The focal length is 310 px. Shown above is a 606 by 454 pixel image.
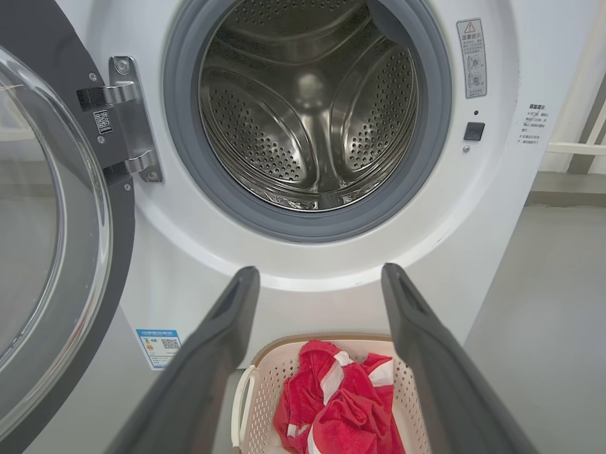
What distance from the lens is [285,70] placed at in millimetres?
702

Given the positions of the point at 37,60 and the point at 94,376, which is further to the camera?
the point at 94,376

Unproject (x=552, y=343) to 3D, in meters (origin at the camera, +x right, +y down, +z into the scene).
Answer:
(0.597, 0.279, 0.656)

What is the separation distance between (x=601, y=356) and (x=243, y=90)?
1040 mm

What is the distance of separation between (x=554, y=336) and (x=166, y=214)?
0.89 metres

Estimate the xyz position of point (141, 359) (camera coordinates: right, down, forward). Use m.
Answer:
(-0.338, 0.279, 0.657)

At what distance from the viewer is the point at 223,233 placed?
46.7 cm

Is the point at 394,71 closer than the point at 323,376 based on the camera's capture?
No

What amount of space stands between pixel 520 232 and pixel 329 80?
36.37 inches

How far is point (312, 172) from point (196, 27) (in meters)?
0.50

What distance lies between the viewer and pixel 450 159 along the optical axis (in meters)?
0.40

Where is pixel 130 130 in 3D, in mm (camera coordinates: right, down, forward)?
(-199, -112, 377)

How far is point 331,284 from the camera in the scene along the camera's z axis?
0.49 meters

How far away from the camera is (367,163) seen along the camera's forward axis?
75.5cm

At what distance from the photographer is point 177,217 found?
455 mm

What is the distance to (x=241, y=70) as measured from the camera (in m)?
0.71

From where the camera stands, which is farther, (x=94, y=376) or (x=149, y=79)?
(x=94, y=376)

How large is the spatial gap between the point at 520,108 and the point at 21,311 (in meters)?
0.55

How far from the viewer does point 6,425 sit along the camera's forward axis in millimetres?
207

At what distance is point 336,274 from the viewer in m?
0.49

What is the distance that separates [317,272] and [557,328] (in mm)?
677

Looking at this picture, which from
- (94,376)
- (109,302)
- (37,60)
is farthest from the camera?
(94,376)

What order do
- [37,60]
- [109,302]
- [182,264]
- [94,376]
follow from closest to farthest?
[37,60]
[109,302]
[182,264]
[94,376]
